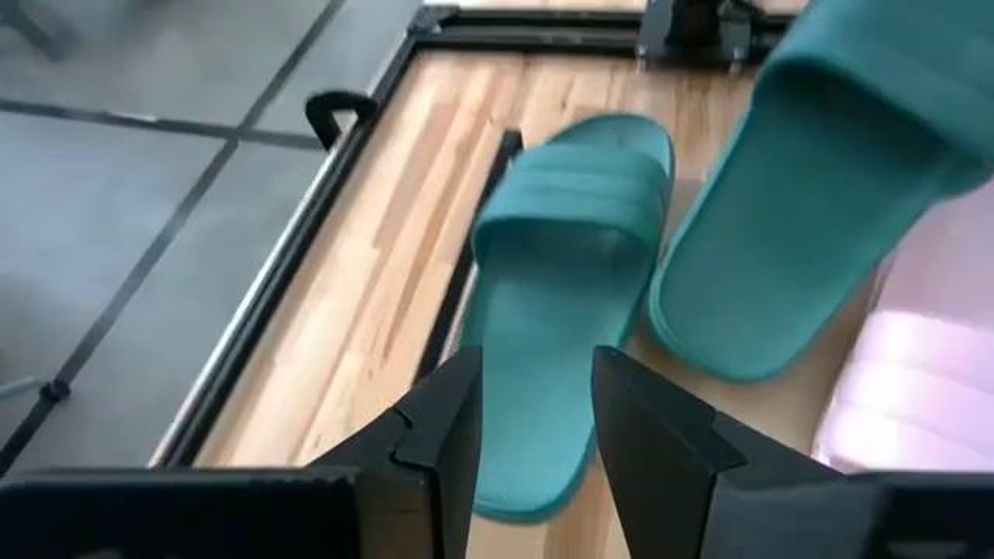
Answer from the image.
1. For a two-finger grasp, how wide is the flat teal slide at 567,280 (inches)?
About 3.3 inches.
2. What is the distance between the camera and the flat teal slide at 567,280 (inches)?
About 10.8 inches.
